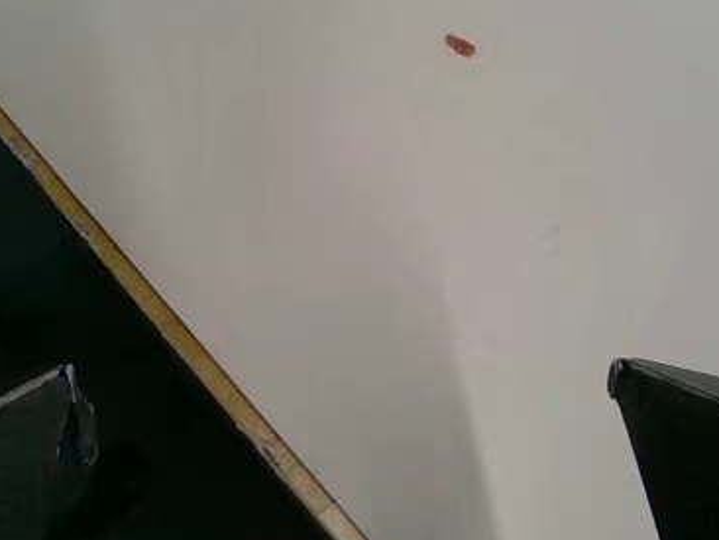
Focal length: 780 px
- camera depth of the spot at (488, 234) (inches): 6
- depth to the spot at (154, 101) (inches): 6
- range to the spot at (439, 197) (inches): 6
